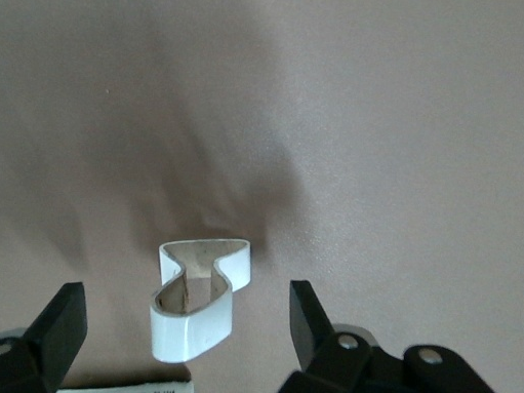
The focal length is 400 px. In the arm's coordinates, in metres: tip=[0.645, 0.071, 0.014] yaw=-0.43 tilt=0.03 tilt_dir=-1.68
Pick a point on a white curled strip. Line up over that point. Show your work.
White curled strip: pixel (185, 333)
Going straight down, the gripper lands at: (187, 292)
Error right in the picture: about 0.001 m
Error up in the picture: about 0.007 m, ignoring height (the point only appears below the landing spot because of the viewpoint)
Picture right, in the arm's axes = (cos(yaw), sin(yaw)) = (cos(-0.43), sin(-0.43)) = (0.909, -0.417)
Picture up, in the arm's axes = (-sin(yaw), cos(yaw)) = (0.417, 0.909)
Move = error right * picture right + error up * picture up = 0.001 * (0.909, -0.417) + 0.007 * (0.417, 0.909) = (0.004, 0.006) m
Target = tip + move = (0.645, 0.071) + (0.004, 0.006) = (0.649, 0.077) m
Length of the move = sqrt(0.004^2 + 0.006^2) = 0.007 m
Lined up already (within 0.02 m)? 0.007 < 0.02, so yes
